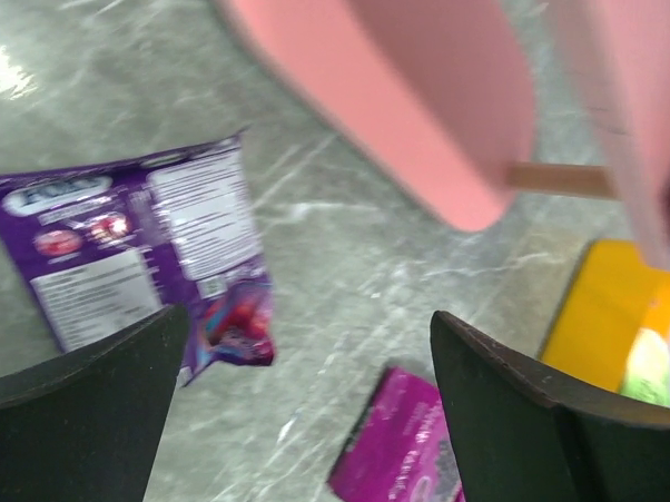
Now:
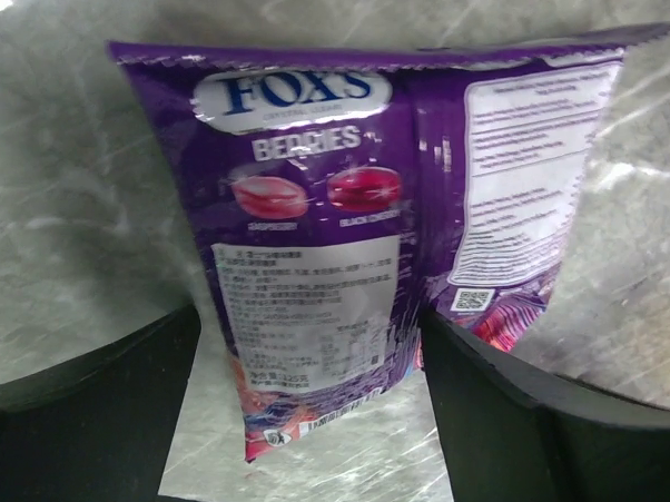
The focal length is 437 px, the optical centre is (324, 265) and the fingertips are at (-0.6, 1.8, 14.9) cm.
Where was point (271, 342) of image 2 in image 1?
[86, 333]
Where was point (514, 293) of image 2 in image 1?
[235, 276]
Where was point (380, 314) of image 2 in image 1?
[149, 300]
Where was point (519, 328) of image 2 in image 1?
[267, 306]
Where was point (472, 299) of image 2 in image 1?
[207, 283]
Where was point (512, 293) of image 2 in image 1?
[234, 276]
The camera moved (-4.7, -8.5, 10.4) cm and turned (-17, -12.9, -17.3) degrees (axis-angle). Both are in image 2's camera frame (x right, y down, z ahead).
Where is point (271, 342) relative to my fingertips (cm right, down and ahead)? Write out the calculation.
Same point in image 1: (86, 333)
Lens distortion: small
With the camera's turn undone = (86, 333) rotated by (17, 12.9, 17.3) degrees = (208, 149)
Shift in y = 149 - 342 = -193 px
Pixels from centre = 149 - 265 = -116 px
Depth = (focal length * move down - pixels from centre * move ahead) / shift = (437 * (-8.5) - (-116) * 10.4) / (-193) = (-3714.5 - (-1206.4)) / (-193) = -2508.1 / (-193) = 13.0 cm
Right of the camera = (x - centre x) * depth / focal length = (271 - 324) * 13.0 / 437 = -1.6 cm
Down from the camera = (y - centre y) * depth / focal length = (342 - 265) * 13.0 / 437 = 2.3 cm
From the fingertips = (right, down, depth) - fingertips = (-1.6, 2.3, 13.0) - (-0.6, 1.8, 14.9) = (-1.0, 0.5, -1.9) cm
Between the fingers? maybe
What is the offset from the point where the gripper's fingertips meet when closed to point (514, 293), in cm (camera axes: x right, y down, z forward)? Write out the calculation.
Same point in image 1: (235, 276)
Lens distortion: small
With the camera's turn undone = (235, 276) rotated by (17, 12.9, 17.3) degrees = (353, 133)
Shift in x = 353 - 514 = -161 px
Pixels from centre = 353 - 324 = 29 px
Depth = (focal length * move right - pixels from centre * move ahead) / shift = (437 * (-4.7) - 29 * 10.4) / (-161) = (-2053.9 - 301.6) / (-161) = -2355.5 / (-161) = 14.6 cm
Right of the camera = (x - centre x) * depth / focal length = (514 - 324) * 14.6 / 437 = 6.3 cm
Down from the camera = (y - centre y) * depth / focal length = (293 - 265) * 14.6 / 437 = 0.9 cm
From the fingertips = (right, down, depth) - fingertips = (6.3, 0.9, 14.6) - (-0.6, 1.8, 14.9) = (6.9, -0.9, -0.3) cm
Between the fingers? no
